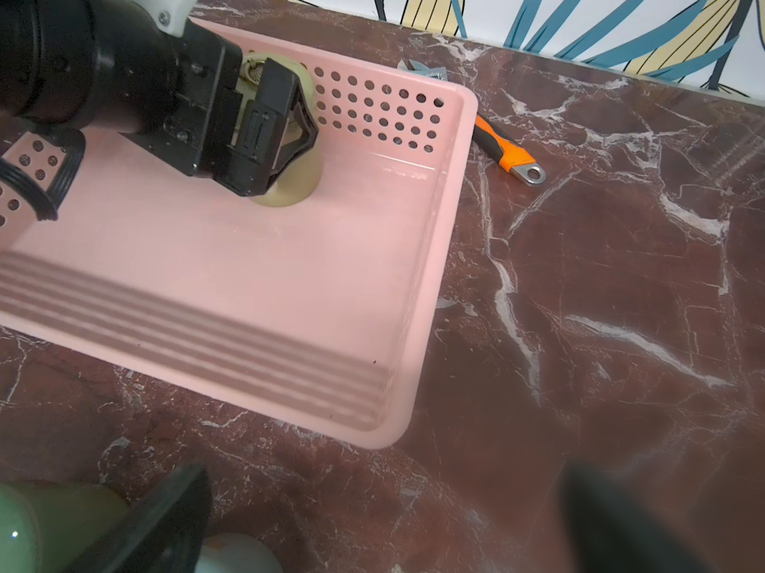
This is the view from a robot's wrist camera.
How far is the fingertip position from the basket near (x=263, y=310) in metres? 0.214
